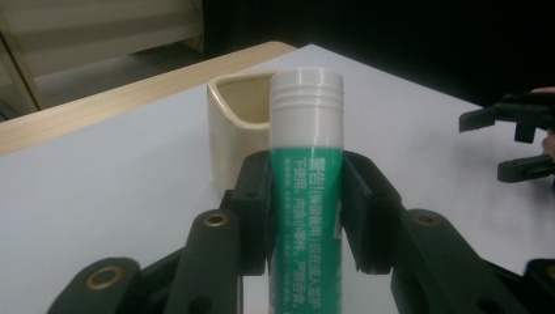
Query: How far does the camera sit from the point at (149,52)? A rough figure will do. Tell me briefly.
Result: The estimated depth of the point at (149,52) from the camera is 204 cm.
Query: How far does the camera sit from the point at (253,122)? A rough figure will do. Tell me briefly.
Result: The estimated depth of the point at (253,122) from the camera is 27 cm.
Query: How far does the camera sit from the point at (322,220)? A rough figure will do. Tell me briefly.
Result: The estimated depth of the point at (322,220) from the camera is 9 cm.
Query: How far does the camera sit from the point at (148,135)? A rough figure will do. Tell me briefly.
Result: The estimated depth of the point at (148,135) from the camera is 33 cm.
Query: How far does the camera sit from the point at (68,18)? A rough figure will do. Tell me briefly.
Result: The estimated depth of the point at (68,18) from the camera is 120 cm.
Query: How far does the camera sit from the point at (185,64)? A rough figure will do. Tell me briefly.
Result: The estimated depth of the point at (185,64) from the camera is 199 cm.
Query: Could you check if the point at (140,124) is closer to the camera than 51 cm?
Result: yes
